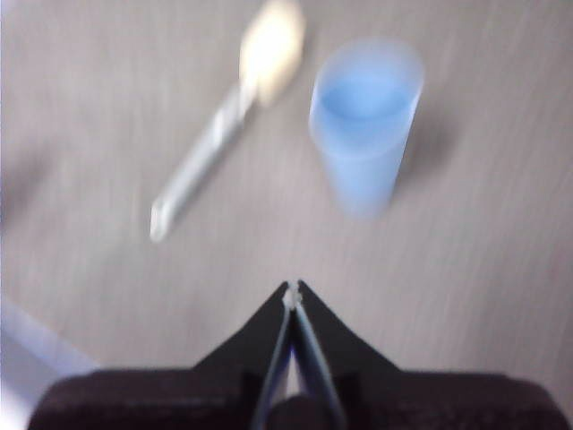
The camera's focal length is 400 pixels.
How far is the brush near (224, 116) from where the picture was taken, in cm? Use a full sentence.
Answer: The distance between the lens and the brush near (224, 116) is 50.6cm.
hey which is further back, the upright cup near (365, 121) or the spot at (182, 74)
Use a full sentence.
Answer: Between the upright cup near (365, 121) and the spot at (182, 74), the greater distance from the camera belongs to the spot at (182, 74).
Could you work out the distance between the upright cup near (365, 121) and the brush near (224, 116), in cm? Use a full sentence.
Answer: The distance of the upright cup near (365, 121) from the brush near (224, 116) is about 20.2cm.
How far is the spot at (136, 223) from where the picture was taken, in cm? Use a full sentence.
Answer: The spot at (136, 223) is at a depth of 44.5cm.
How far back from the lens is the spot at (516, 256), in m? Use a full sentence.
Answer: In camera coordinates, the spot at (516, 256) has a depth of 0.352m.
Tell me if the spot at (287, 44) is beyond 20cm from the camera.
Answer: yes
